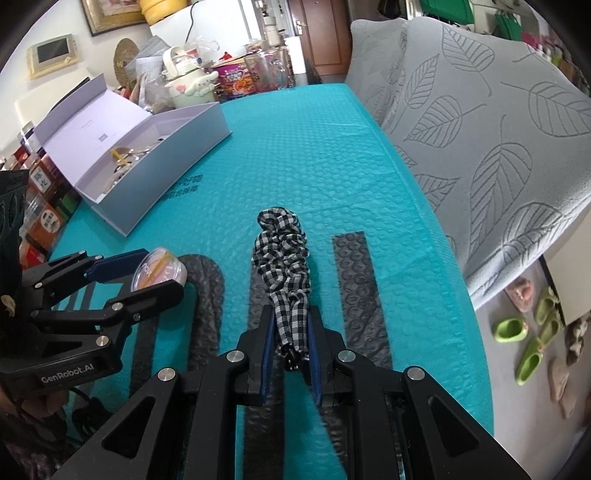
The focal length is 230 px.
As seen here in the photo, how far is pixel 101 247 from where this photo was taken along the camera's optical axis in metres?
0.23

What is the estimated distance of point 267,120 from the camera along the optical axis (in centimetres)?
30.5

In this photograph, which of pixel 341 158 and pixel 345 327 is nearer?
pixel 345 327

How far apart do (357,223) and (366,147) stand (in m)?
0.10

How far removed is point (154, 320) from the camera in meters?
0.15

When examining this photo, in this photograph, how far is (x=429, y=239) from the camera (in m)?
0.14

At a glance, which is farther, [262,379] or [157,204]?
[157,204]

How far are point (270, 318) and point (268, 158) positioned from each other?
0.642 ft

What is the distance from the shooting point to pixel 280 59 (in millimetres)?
324

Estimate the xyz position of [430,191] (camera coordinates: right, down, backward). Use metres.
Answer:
(0.218, -0.093, -0.297)

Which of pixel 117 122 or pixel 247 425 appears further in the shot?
pixel 117 122

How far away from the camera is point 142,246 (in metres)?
0.21

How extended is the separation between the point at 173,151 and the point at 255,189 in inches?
5.31

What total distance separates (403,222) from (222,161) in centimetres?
22.2

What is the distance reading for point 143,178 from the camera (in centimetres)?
21.9

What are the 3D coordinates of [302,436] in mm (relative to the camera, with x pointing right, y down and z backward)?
(6, 98, -91)

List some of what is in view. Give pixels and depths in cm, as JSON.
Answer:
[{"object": "checked scrunchie", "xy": [282, 250], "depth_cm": 13.0}]

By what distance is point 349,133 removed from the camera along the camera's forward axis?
0.779 ft
